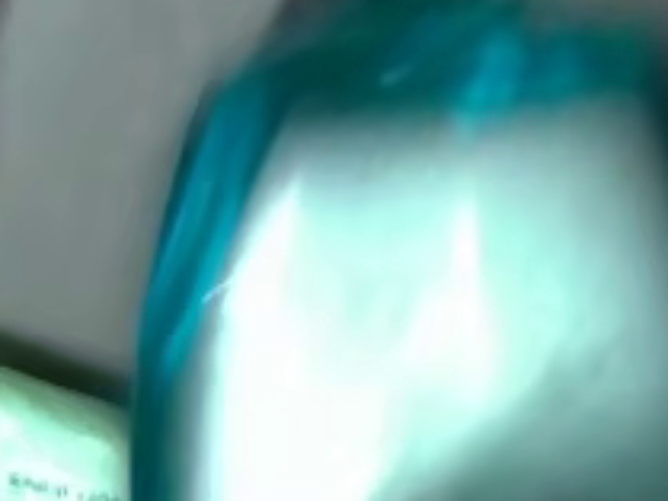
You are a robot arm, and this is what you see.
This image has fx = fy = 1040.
[request] Find the depth of point [103, 486].
[reply] Depth: 17.8 cm.
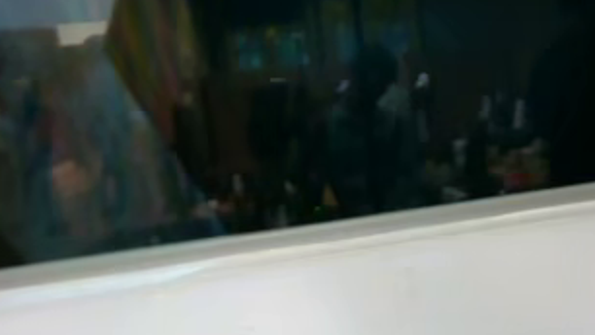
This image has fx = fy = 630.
[request] Find the depth of point [144, 238].
[reply] Depth: 73.1 cm.
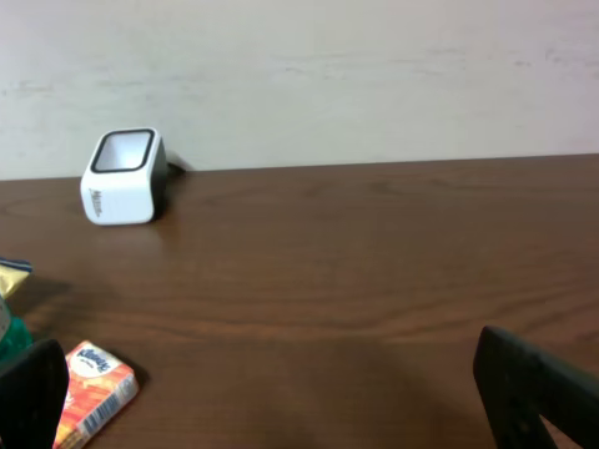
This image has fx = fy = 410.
[request] Find the depth of point [544, 222].
[reply] Depth: 45.2 cm.
